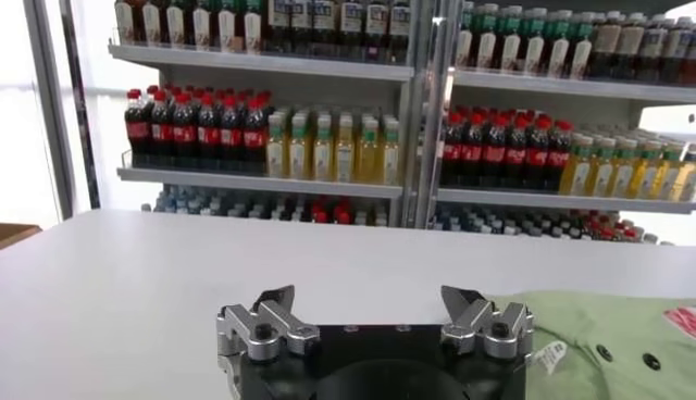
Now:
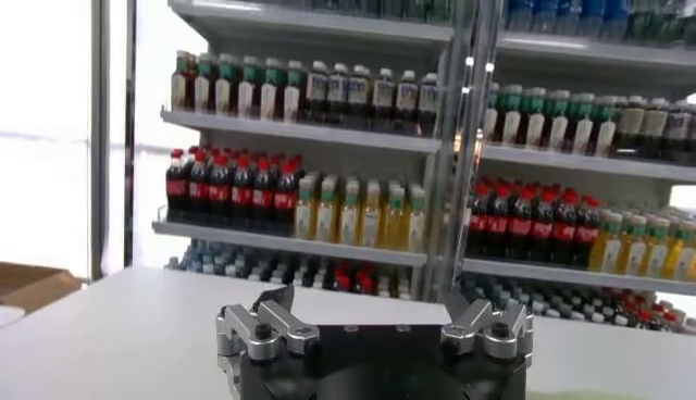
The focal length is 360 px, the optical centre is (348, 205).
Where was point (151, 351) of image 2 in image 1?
[117, 287]
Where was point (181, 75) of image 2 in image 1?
[125, 3]
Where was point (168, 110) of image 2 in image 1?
[116, 44]
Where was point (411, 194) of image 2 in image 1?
[385, 125]
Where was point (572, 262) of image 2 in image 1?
[543, 187]
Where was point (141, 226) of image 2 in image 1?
[106, 174]
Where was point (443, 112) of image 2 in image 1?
[415, 37]
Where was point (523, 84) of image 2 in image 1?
[498, 3]
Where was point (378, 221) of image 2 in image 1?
[353, 155]
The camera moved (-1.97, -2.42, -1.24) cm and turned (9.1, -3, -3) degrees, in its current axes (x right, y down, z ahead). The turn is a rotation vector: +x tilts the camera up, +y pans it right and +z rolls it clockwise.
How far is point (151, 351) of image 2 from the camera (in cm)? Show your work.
Same point in image 1: (117, 287)
Lens distortion: small
Corrected for the turn = (117, 287) rotated by (-9.1, 3, 3) degrees = (127, 334)
Parallax in x = 127 - 151 = -24 px
Pixels from centre = 127 - 348 = -221 px
Depth = (focal length * move right - pixels from centre * move ahead) / parallax = (360 * (-1.97) - (-221) * (-1.24)) / (-24) = (-709.2 - 274.04) / (-24) = -983.24 / (-24) = 41.0 cm
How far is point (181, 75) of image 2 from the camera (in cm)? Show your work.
Same point in image 1: (125, 3)
Lens distortion: small
Corrected for the turn = (125, 3) rotated by (-9.1, 3, 3) degrees = (173, 67)
Parallax in x = 173 - 181 = -8 px, too small to triangulate
Depth ~ 112.5 cm
